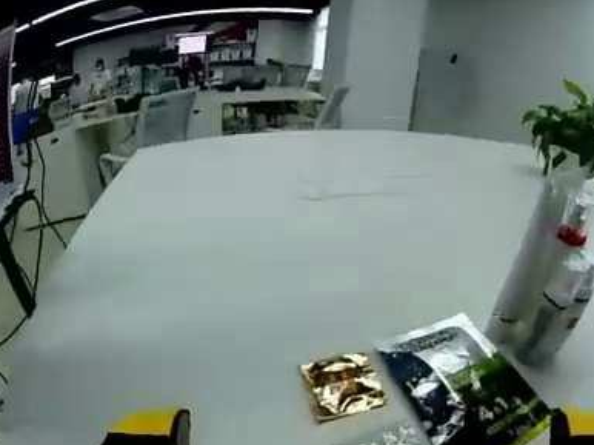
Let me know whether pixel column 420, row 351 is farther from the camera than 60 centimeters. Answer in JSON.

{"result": false}

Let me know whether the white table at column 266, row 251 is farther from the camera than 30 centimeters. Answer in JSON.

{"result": true}

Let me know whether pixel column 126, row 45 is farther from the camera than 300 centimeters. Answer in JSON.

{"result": true}

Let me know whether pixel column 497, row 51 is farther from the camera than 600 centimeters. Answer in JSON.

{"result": false}

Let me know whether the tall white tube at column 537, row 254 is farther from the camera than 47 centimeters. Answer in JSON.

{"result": false}

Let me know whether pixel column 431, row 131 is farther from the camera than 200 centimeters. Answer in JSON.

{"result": true}

